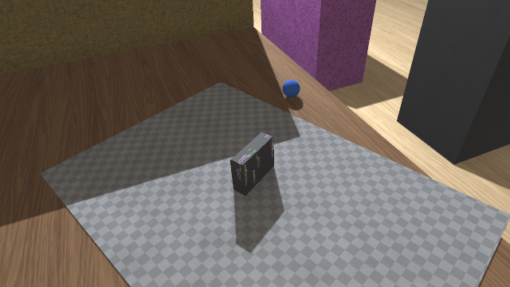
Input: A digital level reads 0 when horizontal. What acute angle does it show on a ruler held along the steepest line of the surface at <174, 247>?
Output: 0°.
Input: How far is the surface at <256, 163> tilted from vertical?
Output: 0°.
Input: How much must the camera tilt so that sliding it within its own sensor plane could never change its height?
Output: 51°.
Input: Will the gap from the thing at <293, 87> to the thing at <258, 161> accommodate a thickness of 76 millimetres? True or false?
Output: True.
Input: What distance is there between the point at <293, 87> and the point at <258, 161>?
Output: 194 millimetres.
